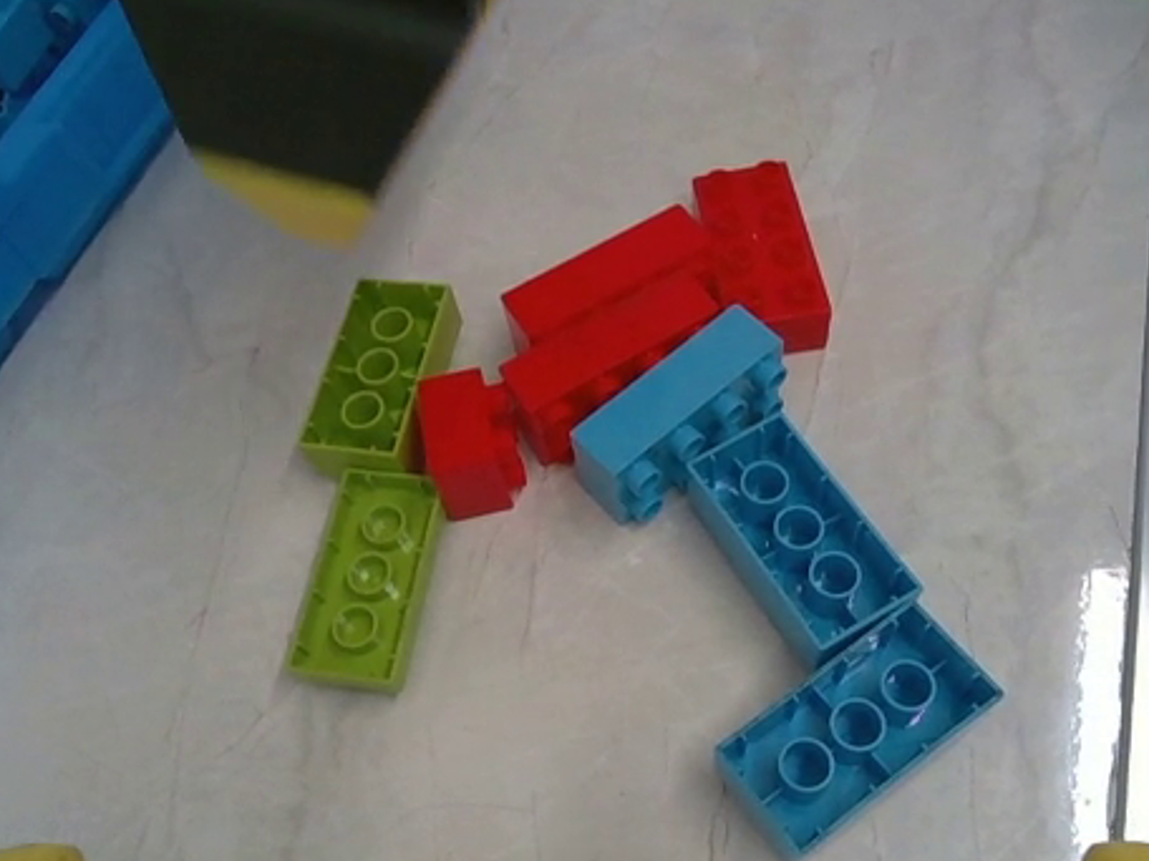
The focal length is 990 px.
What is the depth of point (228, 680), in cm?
28.5
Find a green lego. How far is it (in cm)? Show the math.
Position in the image: (376, 557)
Edge pixels: (342, 683), (395, 473)
Size in the image = sqrt((395 - 342)^2 + (683 - 473)^2) = 217 px
Actual size: about 6.4 cm
Depth = focal length * actual size / size in the image = 990 * 6.4 / 217 = 29.2 cm
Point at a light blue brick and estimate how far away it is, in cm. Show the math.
Position in the image: (719, 383)
Edge pixels: (589, 493), (774, 337)
Size in the image = sqrt((774 - 589)^2 + (493 - 337)^2) = 242 px
Actual size: about 6.8 cm
Depth = focal length * actual size / size in the image = 990 * 6.8 / 242 = 27.8 cm
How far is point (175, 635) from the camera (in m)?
0.294
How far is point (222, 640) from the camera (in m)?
0.291
